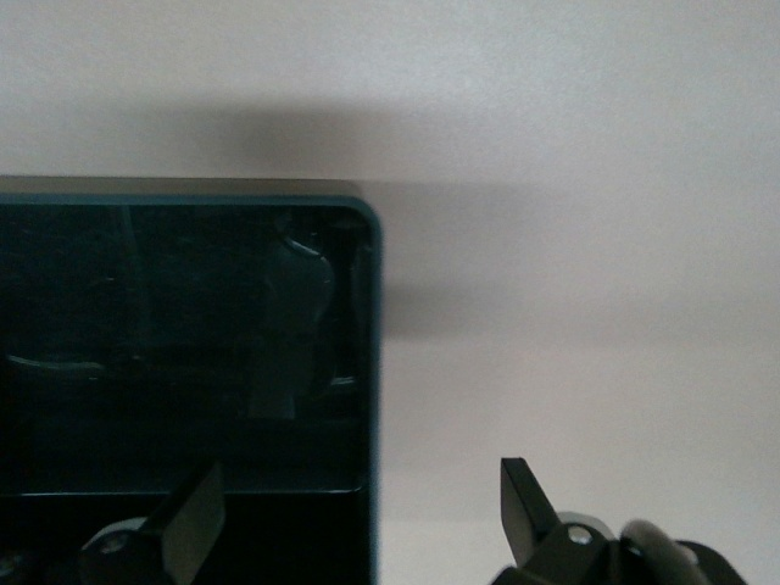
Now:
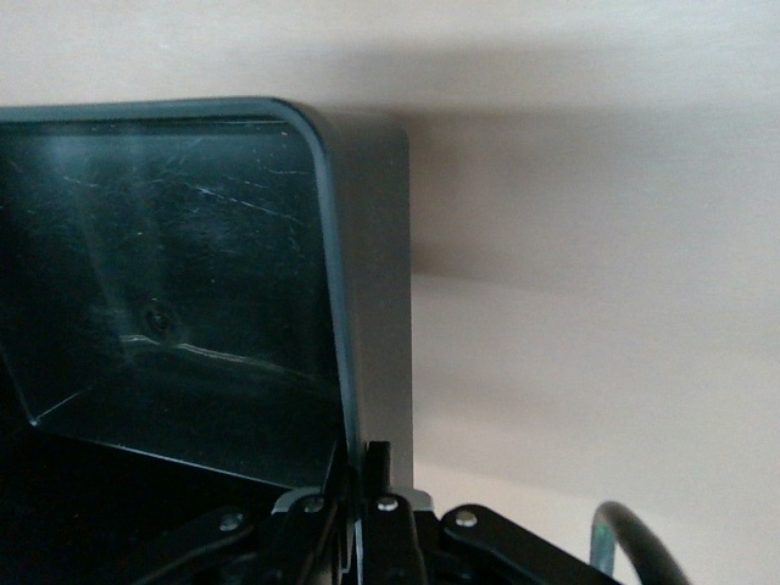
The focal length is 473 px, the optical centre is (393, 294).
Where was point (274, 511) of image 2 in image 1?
on the gripper
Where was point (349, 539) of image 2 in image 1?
on the gripper
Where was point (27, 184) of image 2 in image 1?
out of view
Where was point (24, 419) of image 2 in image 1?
out of view
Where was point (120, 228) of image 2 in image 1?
out of view
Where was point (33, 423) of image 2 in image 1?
out of view
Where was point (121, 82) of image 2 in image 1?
out of view
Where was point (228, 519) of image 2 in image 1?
on the gripper
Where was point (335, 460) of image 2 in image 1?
on the gripper
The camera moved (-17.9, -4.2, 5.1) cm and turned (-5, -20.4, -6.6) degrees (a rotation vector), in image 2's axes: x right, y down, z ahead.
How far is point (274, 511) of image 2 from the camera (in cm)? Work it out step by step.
Same point in image 1: it moves with the camera, so can't triangulate
Estimated depth ≈ 12.7 cm
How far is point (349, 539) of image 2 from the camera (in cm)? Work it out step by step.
Same point in image 1: it moves with the camera, so can't triangulate
Estimated depth ≈ 13.5 cm
